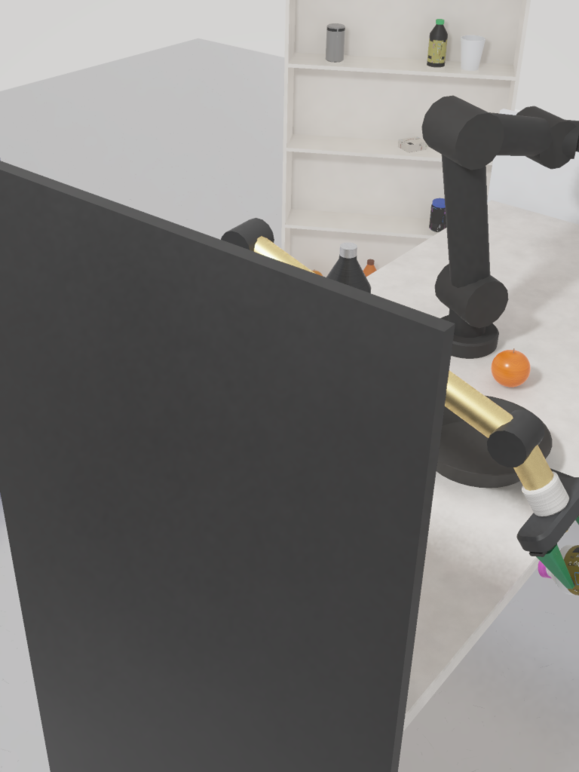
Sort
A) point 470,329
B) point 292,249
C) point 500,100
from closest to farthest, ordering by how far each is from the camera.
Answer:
point 470,329 → point 500,100 → point 292,249

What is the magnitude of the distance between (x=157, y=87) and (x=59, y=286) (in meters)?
5.574

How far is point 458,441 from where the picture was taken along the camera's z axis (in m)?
1.737

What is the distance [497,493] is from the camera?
1.623 meters

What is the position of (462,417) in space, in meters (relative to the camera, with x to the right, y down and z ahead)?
(0.230, 0.042, 1.302)

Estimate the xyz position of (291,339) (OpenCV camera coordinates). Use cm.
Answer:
(0.2, -4.8, 102.1)

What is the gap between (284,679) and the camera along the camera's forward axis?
130.2 centimetres

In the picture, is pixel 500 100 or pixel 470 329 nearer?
pixel 470 329

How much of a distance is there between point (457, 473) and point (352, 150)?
7.488 feet

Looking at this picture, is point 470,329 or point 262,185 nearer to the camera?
point 470,329

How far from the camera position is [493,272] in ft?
7.605

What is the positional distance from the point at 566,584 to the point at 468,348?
2.402 feet

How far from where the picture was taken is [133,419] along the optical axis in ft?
4.143

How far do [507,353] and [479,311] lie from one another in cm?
11.3

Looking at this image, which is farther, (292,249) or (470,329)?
(292,249)

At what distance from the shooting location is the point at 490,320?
1958 millimetres

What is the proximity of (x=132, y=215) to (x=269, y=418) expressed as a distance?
274 mm

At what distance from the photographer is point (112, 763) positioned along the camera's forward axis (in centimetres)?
176.9

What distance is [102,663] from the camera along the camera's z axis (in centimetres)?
162.0

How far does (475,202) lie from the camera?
1.810 meters

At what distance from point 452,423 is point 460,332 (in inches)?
10.68

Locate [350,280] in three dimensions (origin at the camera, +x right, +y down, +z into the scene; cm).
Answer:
(10.6, -18.3, 169.2)

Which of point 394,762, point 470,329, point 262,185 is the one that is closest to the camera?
point 394,762
